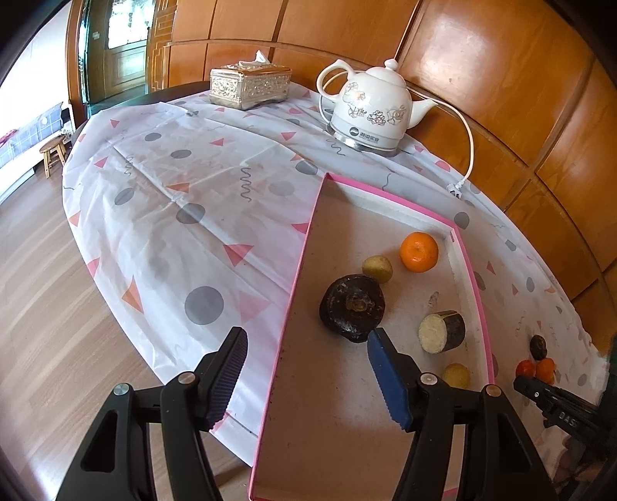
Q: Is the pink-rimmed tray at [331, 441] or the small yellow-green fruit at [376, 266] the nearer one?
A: Comparing the pink-rimmed tray at [331, 441] with the small yellow-green fruit at [376, 266], the nearer to the camera is the pink-rimmed tray.
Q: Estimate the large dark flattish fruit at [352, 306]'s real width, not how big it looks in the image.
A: The breadth of the large dark flattish fruit at [352, 306] is about 4.4 cm.
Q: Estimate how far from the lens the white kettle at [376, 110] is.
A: Seen from the camera, the white kettle at [376, 110] lies at a depth of 32.9 cm.
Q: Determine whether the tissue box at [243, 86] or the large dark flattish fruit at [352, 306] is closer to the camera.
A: Out of the tissue box at [243, 86] and the large dark flattish fruit at [352, 306], closest to the camera is the large dark flattish fruit.
